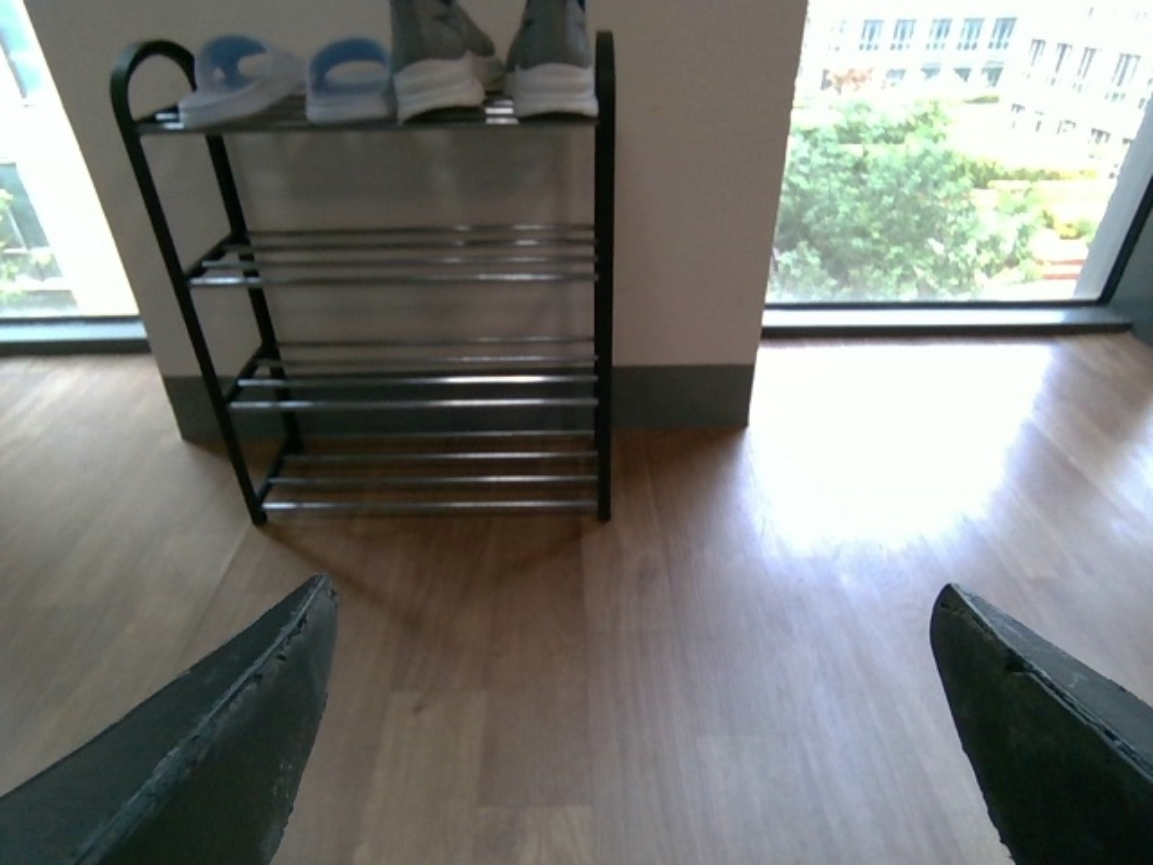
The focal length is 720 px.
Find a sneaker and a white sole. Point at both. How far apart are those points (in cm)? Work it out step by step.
Sneaker: at (550, 54), depth: about 65.3 cm
White sole: at (429, 85), depth: about 64.6 cm
Offset in the image plane: about 11.4 cm
Depth offset = 65.3 - 64.6 = 0.7 cm
Distance = sqrt(offset in the image plane^2 + depth offset^2) = sqrt(11.4^2 + 0.7^2) = 11.4 cm
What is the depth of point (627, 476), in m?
1.037
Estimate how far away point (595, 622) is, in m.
0.809
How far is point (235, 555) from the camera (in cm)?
90.5
